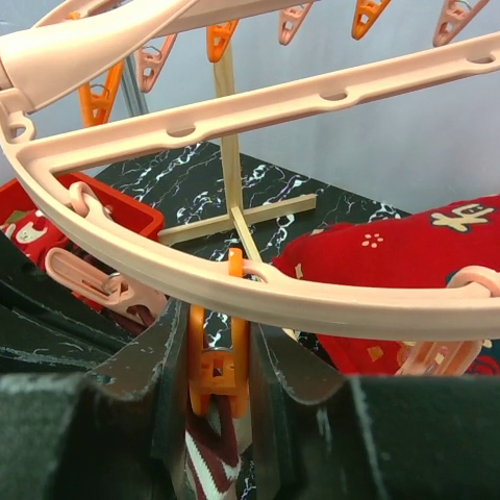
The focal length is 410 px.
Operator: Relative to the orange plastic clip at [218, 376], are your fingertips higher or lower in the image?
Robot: higher
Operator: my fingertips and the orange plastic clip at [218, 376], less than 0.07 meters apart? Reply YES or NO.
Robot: YES
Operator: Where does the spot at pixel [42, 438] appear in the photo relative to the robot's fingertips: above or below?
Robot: below
